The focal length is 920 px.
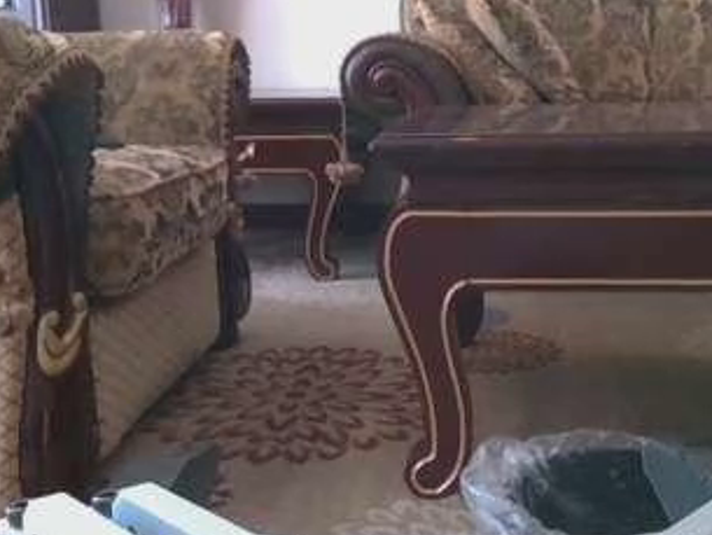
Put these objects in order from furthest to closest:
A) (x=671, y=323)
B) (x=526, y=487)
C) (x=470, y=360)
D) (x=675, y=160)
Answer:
(x=671, y=323), (x=470, y=360), (x=675, y=160), (x=526, y=487)

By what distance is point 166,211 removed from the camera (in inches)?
55.00

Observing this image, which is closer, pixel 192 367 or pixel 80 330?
pixel 80 330

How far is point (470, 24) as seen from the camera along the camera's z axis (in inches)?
93.26

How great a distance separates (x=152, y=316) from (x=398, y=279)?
0.486 m

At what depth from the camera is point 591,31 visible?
270.7 centimetres

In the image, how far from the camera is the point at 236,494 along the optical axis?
130.7cm

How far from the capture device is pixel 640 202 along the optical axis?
3.766 feet

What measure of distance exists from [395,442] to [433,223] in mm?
427

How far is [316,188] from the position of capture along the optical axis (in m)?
2.405

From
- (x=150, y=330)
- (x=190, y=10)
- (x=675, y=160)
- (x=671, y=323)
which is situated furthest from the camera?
(x=190, y=10)

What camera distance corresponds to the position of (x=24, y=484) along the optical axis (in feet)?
3.647

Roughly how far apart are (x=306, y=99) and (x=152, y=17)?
1.017 metres

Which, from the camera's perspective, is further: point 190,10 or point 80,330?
point 190,10

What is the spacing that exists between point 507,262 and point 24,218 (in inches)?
23.64

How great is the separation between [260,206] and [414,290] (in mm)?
2060

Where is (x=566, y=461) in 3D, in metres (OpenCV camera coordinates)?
(0.181, 0.167, 0.791)

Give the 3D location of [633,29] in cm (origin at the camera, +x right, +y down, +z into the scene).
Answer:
(83.2, -71.3, 271.4)

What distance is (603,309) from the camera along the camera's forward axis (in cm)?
217.1

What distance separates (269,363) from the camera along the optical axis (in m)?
1.859

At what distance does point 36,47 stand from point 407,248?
510 millimetres

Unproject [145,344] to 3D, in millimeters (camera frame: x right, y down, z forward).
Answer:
(-334, 122, 1478)

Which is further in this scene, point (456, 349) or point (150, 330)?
point (150, 330)
